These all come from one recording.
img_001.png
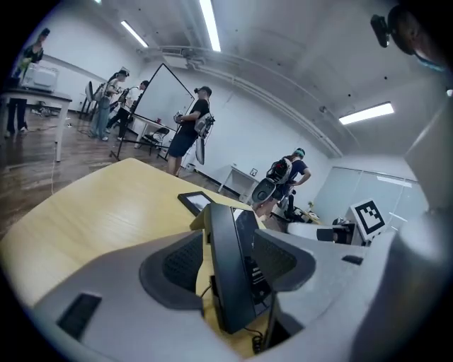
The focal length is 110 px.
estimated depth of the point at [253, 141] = 2.94m
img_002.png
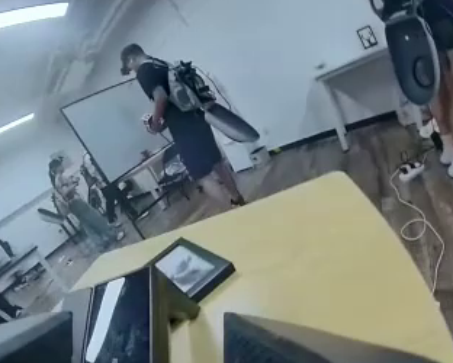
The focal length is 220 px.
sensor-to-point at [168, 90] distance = 1.51m
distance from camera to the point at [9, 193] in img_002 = 2.94m
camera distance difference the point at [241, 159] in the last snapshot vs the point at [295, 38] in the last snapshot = 0.75m
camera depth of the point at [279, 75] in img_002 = 2.69m
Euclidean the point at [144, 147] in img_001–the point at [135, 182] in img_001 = 3.21m
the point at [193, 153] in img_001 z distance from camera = 2.97m
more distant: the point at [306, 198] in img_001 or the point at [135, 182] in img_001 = the point at [306, 198] in img_001
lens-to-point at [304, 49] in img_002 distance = 2.44m
